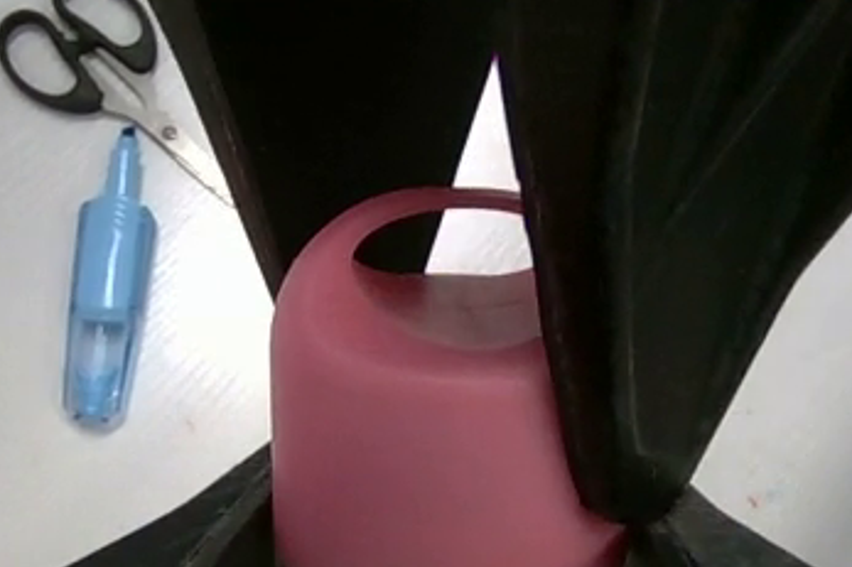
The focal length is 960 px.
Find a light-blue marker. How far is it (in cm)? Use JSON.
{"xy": [116, 231], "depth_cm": 35.6}
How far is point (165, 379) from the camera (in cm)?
35.8
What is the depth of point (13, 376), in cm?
35.1
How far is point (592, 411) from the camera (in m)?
0.086
